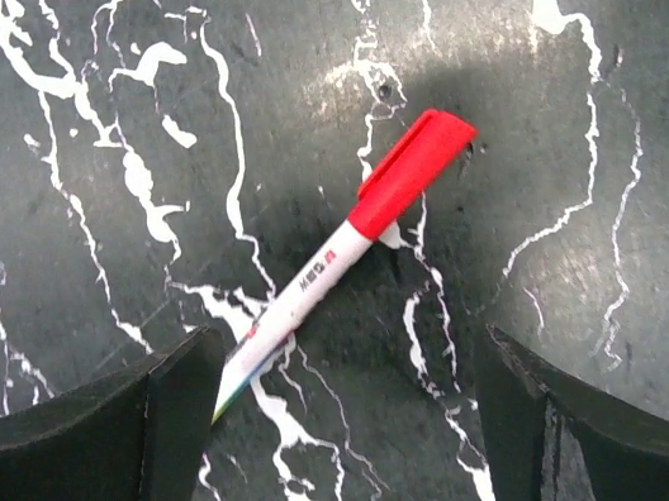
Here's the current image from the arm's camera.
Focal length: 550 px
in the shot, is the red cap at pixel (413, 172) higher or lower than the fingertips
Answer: higher
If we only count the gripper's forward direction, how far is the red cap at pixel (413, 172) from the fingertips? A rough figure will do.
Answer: 3 centimetres
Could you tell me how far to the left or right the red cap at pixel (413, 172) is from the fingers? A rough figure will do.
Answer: right 2 centimetres
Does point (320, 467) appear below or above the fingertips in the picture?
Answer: below
